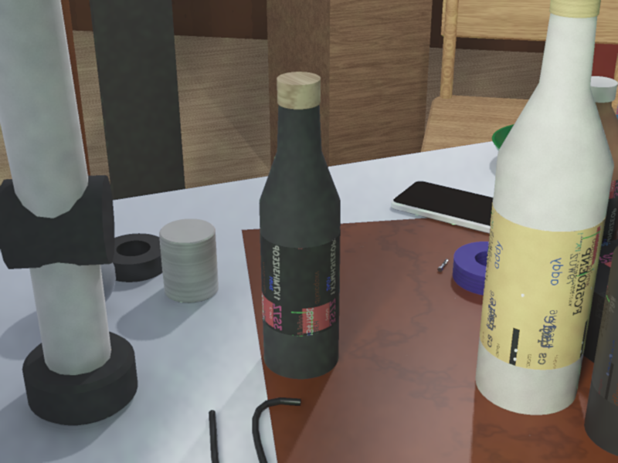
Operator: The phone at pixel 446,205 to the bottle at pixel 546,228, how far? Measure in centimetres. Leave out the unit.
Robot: 37
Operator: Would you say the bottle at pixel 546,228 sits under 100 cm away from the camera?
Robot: Yes
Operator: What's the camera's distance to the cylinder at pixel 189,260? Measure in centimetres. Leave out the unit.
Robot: 77
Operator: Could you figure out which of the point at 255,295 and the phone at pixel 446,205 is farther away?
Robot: phone at pixel 446,205
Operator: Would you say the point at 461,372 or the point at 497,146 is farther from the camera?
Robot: point at 497,146
